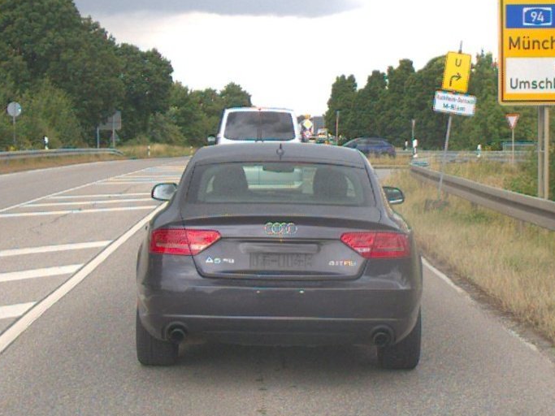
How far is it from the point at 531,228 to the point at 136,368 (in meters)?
9.13

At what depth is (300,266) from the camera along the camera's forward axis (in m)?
7.62

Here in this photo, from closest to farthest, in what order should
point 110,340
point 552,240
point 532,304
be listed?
point 110,340 → point 532,304 → point 552,240

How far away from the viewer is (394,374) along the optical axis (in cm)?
802

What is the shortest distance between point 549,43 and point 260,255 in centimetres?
1163

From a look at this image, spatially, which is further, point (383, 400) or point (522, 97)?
point (522, 97)

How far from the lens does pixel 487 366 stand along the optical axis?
8646 millimetres

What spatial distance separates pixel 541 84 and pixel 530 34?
0.69 meters

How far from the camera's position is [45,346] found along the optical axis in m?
9.27

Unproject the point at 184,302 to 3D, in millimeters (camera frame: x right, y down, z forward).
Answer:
(-524, 505, 7415)

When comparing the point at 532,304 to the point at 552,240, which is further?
the point at 552,240

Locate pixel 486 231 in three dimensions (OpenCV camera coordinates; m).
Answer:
(2.64, 0.29, 16.73)

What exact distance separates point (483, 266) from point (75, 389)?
6.64 metres

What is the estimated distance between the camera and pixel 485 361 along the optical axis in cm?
877

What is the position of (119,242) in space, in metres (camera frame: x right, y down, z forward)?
(-2.13, 0.44, 17.72)

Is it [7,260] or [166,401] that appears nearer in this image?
[166,401]

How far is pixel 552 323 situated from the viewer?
32.7ft

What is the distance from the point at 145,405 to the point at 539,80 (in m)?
12.1

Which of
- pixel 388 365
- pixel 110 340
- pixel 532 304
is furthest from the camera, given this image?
pixel 532 304

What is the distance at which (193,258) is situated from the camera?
7.50 meters

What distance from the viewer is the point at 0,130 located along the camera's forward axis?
5502cm

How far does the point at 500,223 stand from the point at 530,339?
7.67m

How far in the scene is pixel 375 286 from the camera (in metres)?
7.49
